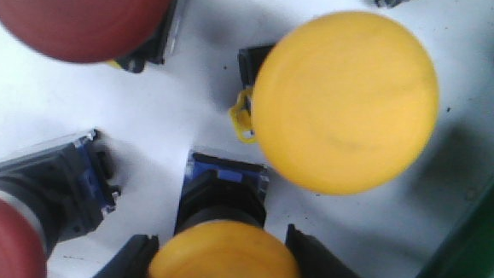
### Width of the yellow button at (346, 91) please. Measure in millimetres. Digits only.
38

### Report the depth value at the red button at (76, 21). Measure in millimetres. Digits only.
80

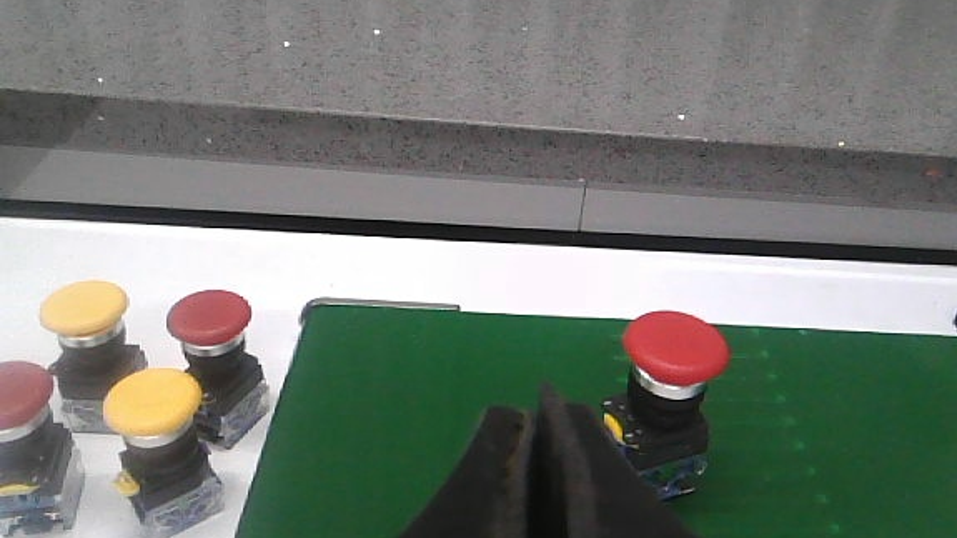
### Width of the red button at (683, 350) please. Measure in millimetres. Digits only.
38

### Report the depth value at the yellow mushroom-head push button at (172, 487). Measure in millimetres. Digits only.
364

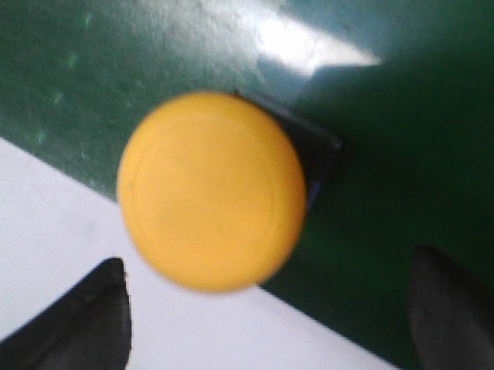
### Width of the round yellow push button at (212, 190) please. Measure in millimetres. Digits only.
42

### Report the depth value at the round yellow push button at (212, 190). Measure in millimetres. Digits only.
111

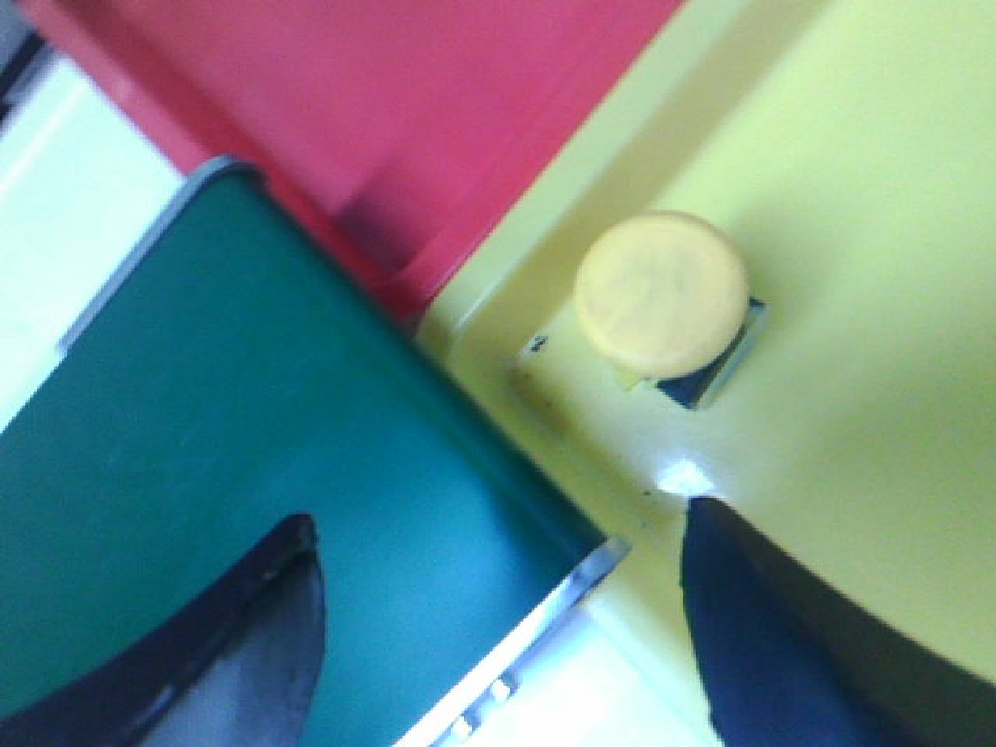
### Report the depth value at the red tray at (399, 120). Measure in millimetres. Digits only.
285

